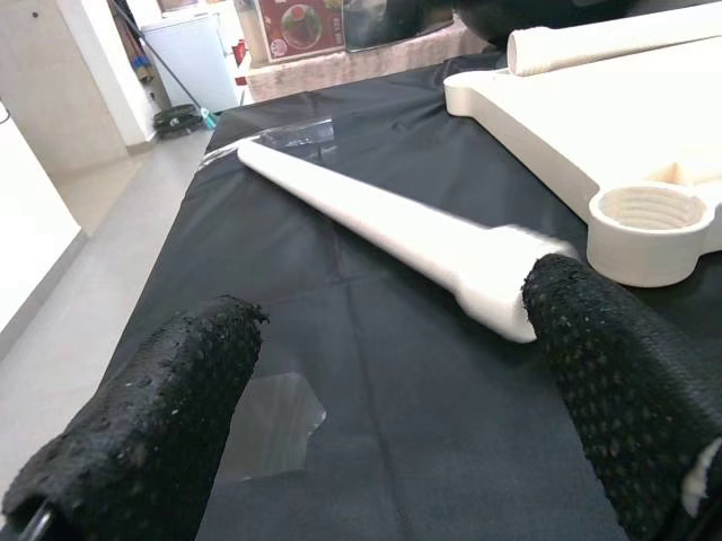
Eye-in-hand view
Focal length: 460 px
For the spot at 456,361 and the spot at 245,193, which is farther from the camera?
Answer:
the spot at 245,193
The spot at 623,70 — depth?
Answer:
449 millimeters
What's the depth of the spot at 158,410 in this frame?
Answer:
63 millimeters
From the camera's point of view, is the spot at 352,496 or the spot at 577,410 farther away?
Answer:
the spot at 352,496
